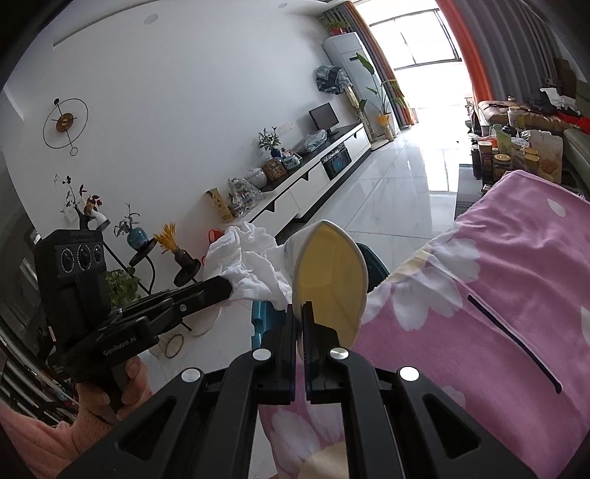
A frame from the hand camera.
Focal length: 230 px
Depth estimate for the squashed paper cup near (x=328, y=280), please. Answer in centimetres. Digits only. 14
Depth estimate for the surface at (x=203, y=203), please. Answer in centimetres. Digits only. 183
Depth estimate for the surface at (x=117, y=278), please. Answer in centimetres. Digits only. 109
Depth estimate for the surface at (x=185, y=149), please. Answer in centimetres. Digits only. 164
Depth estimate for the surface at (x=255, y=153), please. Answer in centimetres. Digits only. 209
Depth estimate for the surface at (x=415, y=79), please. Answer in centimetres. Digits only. 237
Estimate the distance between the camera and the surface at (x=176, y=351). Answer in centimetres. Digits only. 148
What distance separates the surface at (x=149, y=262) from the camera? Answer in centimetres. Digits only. 132
